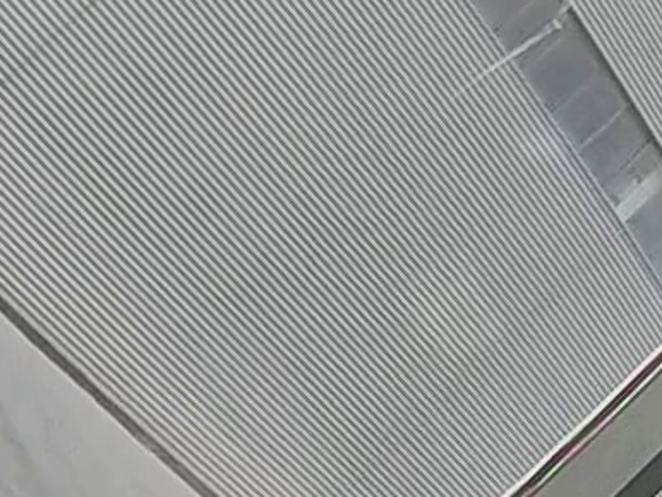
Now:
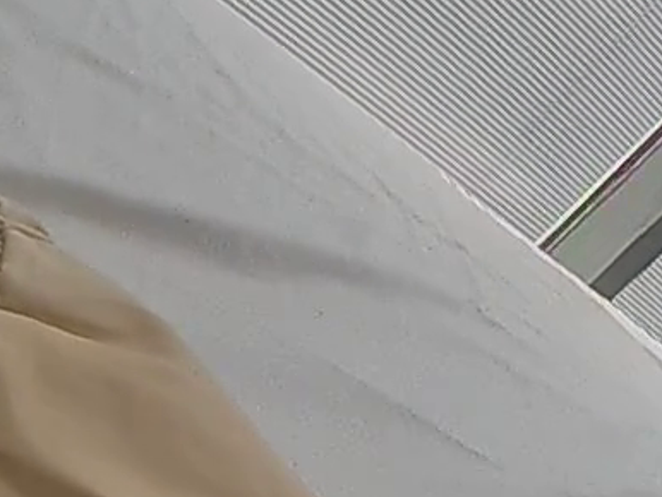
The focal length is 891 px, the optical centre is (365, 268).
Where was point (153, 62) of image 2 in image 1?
out of view
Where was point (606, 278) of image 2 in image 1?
out of view
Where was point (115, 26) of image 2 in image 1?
out of view
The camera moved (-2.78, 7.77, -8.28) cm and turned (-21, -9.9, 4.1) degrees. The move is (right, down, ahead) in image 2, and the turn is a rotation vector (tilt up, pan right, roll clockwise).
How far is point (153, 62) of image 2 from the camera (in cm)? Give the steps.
Same point in image 1: out of view, so can't triangulate
Depth by eye ~ 70.9 cm
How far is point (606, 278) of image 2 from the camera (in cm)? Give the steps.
Same point in image 1: out of view, so can't triangulate
Depth by eye ~ 150.2 cm
